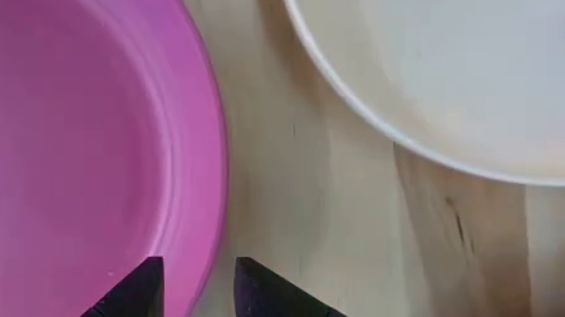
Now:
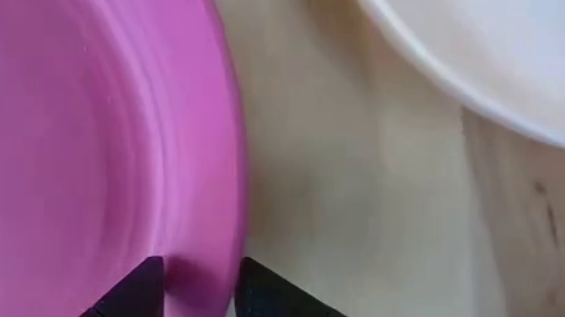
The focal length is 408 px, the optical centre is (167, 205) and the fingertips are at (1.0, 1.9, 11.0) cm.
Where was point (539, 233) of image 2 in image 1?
[450, 235]
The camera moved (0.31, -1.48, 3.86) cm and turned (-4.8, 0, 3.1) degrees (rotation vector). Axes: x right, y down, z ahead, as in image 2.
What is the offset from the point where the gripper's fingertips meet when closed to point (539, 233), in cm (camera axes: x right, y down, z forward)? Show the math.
In image 1: (450, 235)
Lens distortion: small
Corrected for the turn = (450, 235) rotated by (4.8, 0, -3.1) degrees = (450, 185)
Disparity in x = 450 - 539 = -89 px
Pixels from centre = 450 - 167 = 283 px
Depth = (focal length · move right - pixels from centre · move ahead) / disparity = (408 · 0.31 - 283 · 3.86) / (-89) = (126.48 - 1092.38) / (-89) = -965.9 / (-89) = 10.9 cm
Right of the camera ≈ 10.1 cm
Down from the camera ≈ 0.8 cm
Offset = (right, down, depth) - fingertips = (10.1, 0.8, 10.9) - (1.0, 1.9, 11.0) = (9.1, -1.1, -0.1) cm
Would the fingertips close on that exact spot? no
